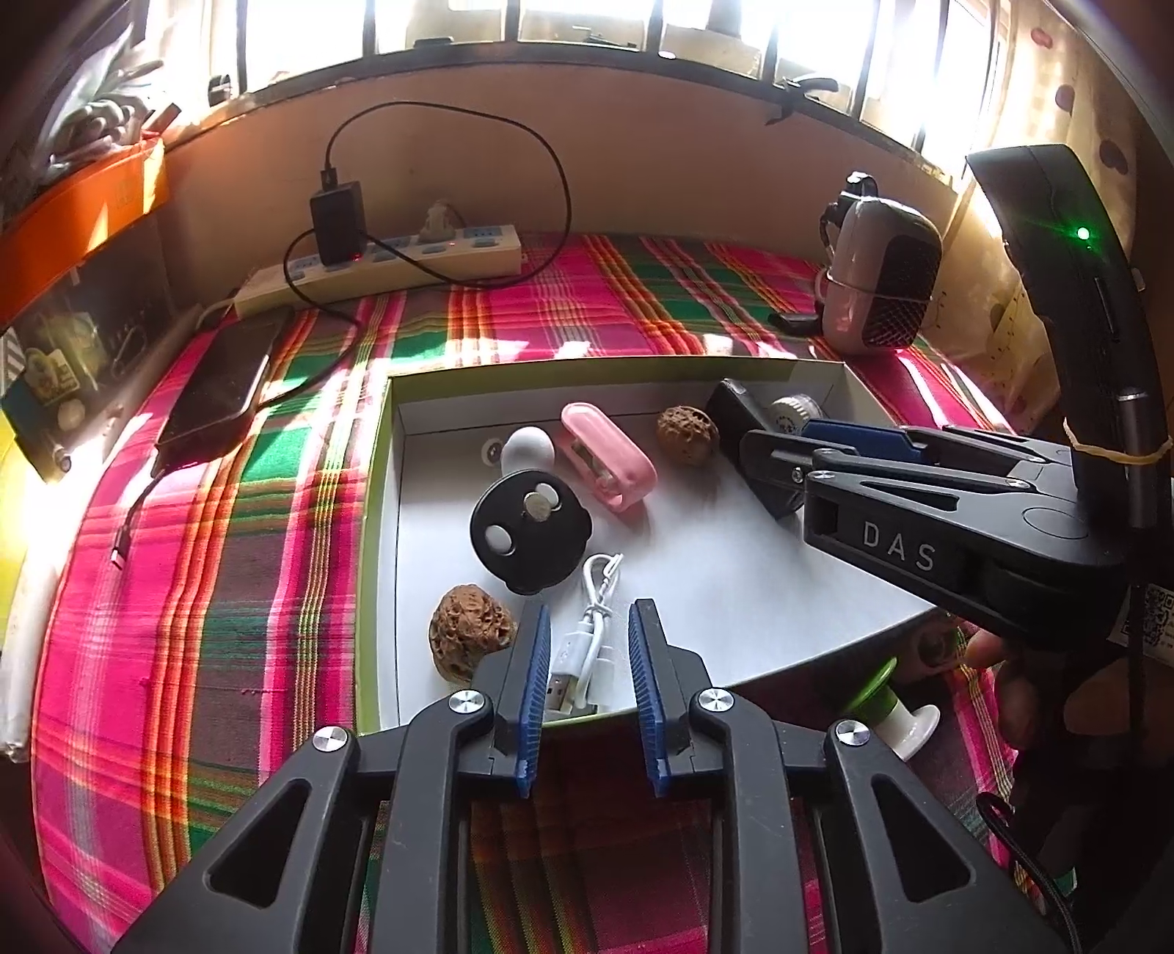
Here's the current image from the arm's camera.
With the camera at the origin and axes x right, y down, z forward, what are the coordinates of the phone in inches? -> -8.9, -2.6, 8.1
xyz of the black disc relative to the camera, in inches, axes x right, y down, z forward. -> -0.7, 0.5, 6.0
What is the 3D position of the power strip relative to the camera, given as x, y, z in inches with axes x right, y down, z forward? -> -5.7, -7.1, 12.0
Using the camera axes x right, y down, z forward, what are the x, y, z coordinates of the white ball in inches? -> -0.9, -0.7, 6.7
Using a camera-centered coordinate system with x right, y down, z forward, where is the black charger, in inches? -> -7.9, -8.9, 10.9
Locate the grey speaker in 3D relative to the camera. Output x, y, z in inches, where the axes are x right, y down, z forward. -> 8.2, -6.1, 9.6
